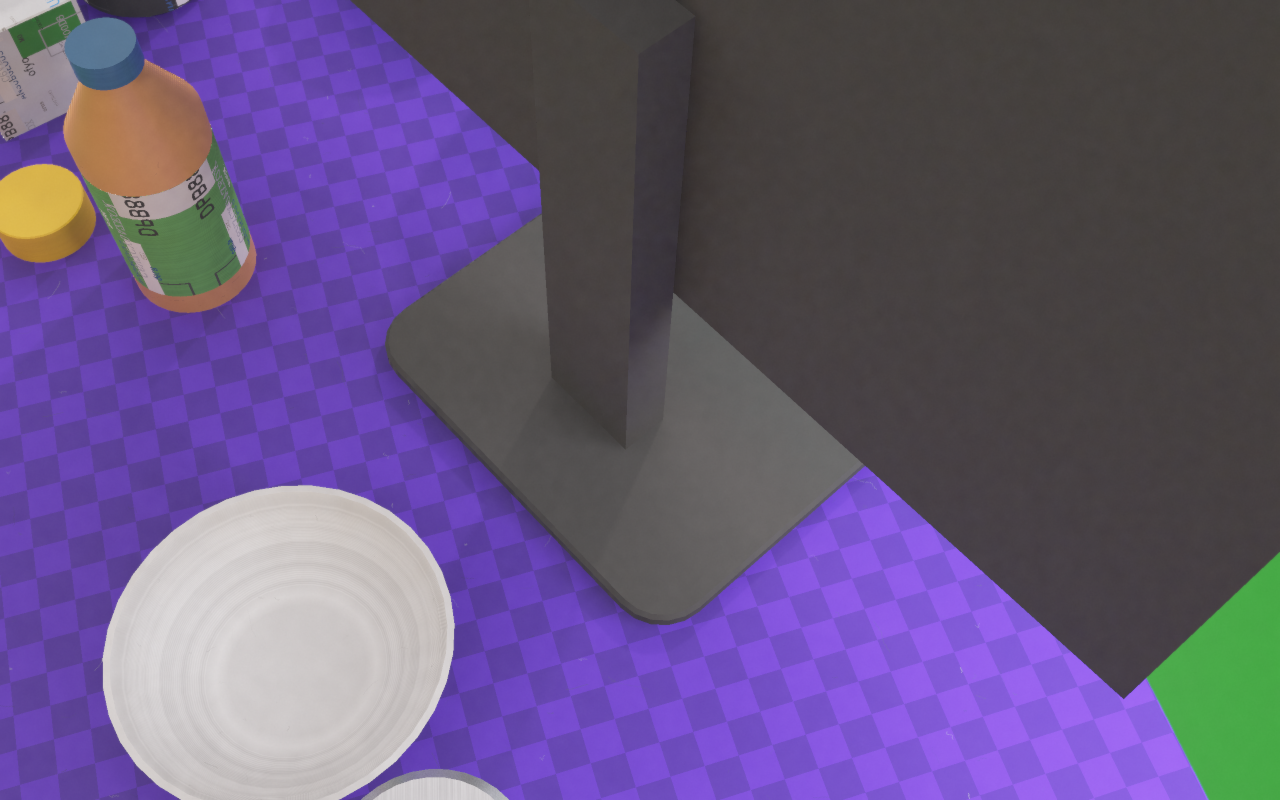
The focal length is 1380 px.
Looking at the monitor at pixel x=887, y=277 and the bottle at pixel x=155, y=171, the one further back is the bottle.
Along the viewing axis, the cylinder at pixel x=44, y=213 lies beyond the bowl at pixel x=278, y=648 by 0.09 m.
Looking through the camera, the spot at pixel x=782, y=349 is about 0.55 m away.
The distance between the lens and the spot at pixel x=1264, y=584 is 1.61 m.
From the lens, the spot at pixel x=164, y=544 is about 0.61 m away.
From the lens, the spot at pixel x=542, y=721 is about 0.62 m away.
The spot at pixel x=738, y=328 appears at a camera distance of 0.56 m.
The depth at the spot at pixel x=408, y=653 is 0.62 m.
